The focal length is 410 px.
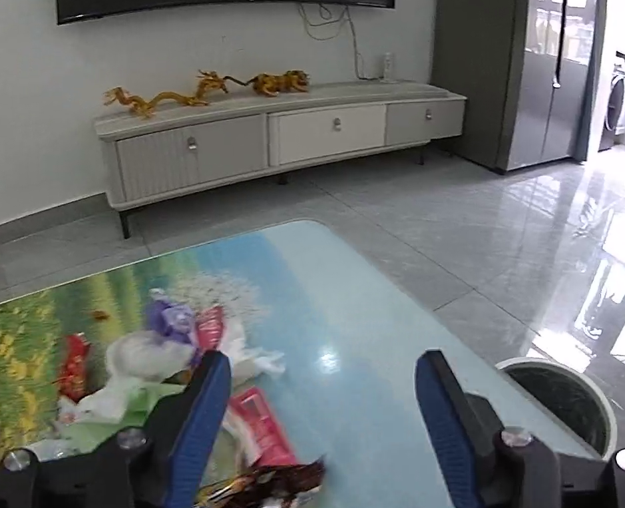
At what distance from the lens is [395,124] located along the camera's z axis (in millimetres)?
1860

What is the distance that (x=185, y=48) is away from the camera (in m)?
1.454

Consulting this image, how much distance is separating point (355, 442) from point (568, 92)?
2.571m

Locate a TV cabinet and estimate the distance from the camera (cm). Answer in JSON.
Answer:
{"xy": [277, 136], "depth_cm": 157.2}

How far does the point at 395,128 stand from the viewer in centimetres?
188.0

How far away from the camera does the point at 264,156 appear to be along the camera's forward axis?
158.4 cm

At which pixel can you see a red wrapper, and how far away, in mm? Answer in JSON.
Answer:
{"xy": [75, 366], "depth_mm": 290}

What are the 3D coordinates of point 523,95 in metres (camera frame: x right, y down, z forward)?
(1.074, -0.811, 1.778)

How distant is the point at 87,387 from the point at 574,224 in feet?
6.276

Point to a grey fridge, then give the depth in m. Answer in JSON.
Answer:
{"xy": [523, 16], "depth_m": 1.556}

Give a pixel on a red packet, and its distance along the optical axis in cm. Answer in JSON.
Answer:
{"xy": [263, 423], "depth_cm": 27.1}

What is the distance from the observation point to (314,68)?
1.815 meters

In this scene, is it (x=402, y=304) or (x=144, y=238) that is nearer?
(x=402, y=304)

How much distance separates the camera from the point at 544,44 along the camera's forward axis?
5.544ft

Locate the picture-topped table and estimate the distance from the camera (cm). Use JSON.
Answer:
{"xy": [363, 403], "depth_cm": 30.4}

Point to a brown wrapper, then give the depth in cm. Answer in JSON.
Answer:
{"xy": [257, 496], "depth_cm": 21.3}

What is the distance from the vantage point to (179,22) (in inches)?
54.44

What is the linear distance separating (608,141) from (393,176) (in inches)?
91.81

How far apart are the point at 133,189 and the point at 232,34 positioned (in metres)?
0.774

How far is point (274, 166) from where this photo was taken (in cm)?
163.7

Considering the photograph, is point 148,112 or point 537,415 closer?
point 537,415

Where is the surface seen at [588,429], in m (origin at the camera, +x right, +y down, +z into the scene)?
(0.443, 0.285, 0.506)
